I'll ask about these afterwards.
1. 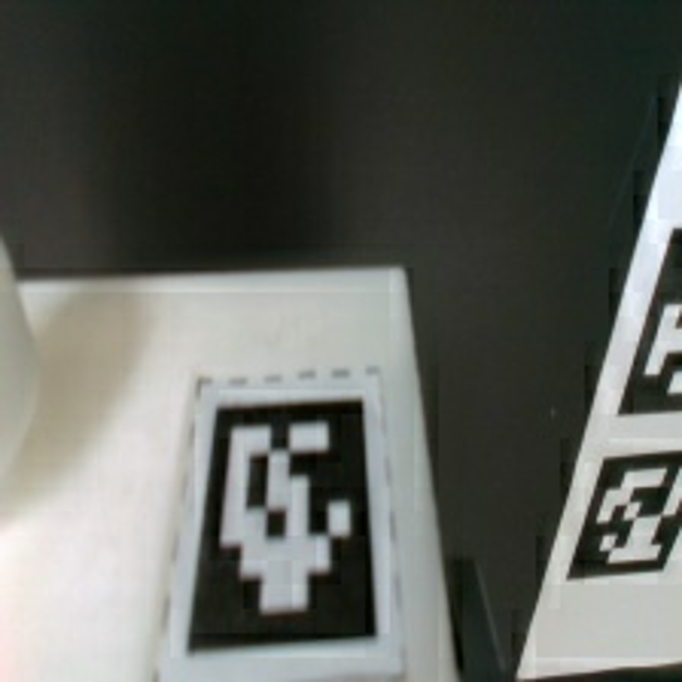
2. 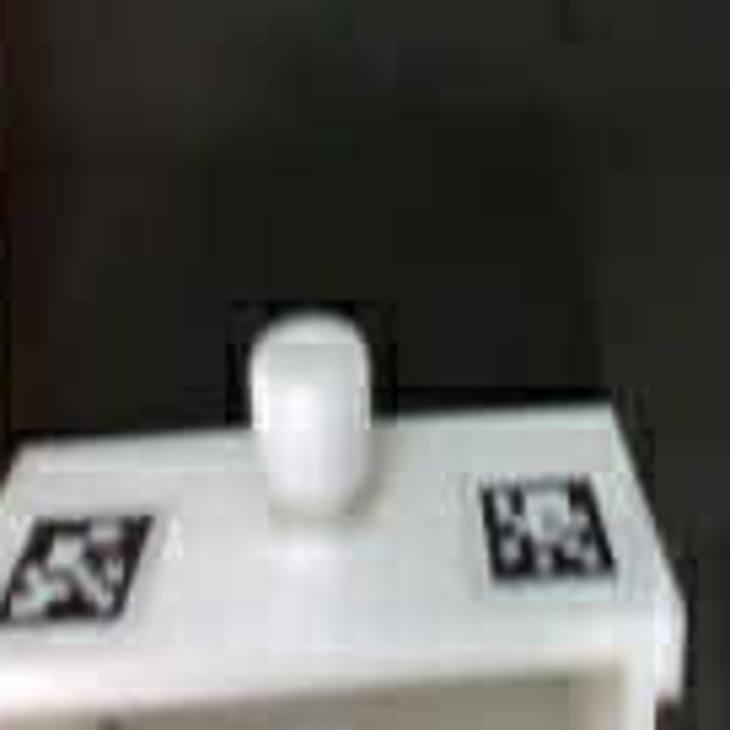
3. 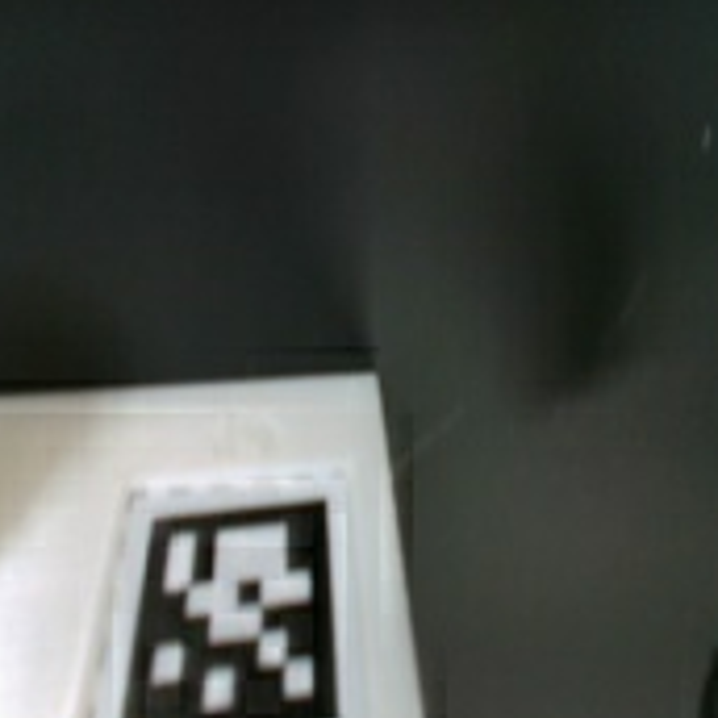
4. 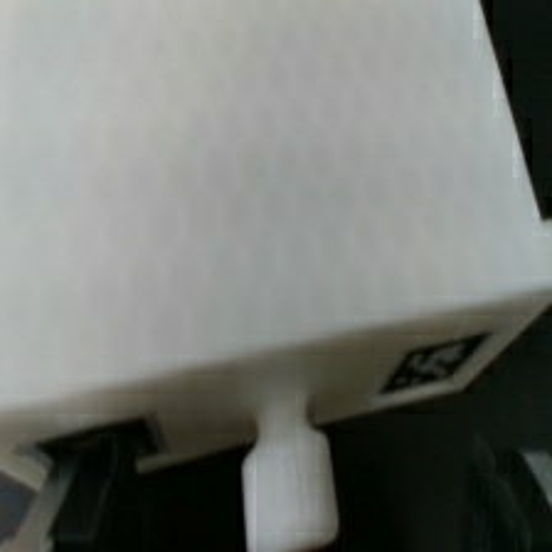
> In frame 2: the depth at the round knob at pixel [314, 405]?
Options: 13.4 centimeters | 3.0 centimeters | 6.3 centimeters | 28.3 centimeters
13.4 centimeters
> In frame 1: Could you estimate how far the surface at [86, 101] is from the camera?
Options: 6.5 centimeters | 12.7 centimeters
12.7 centimeters
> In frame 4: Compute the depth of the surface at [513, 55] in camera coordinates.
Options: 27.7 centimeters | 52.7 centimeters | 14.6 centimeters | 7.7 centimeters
14.6 centimeters
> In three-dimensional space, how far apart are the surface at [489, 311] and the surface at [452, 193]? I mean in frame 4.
1.4 centimeters.
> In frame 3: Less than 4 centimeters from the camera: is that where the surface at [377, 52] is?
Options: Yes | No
No
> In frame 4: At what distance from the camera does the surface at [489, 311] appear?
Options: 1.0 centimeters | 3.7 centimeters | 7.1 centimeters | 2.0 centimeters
7.1 centimeters
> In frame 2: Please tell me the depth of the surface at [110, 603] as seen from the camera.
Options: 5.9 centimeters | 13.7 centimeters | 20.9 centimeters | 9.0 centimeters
13.7 centimeters
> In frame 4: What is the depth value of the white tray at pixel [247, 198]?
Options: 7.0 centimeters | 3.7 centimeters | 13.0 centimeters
7.0 centimeters
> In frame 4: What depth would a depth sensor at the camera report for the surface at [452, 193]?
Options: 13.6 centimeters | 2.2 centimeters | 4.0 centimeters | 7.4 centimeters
7.4 centimeters
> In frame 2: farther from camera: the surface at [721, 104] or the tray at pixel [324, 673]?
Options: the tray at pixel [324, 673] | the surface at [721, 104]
the surface at [721, 104]
